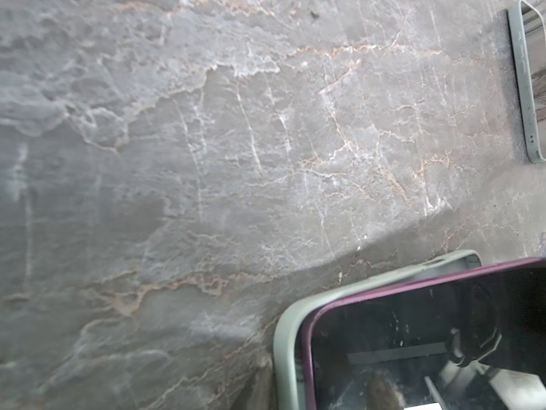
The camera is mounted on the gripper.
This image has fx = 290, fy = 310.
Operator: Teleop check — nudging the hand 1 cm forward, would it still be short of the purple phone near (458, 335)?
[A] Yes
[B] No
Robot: [A]
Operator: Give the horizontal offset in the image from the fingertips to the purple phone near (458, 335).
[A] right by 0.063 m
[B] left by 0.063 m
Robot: [A]
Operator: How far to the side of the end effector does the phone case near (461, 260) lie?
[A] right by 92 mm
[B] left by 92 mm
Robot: [A]
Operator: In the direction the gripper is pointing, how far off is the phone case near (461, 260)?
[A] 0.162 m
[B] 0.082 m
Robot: [B]
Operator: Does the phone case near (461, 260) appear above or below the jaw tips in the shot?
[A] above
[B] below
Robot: [A]
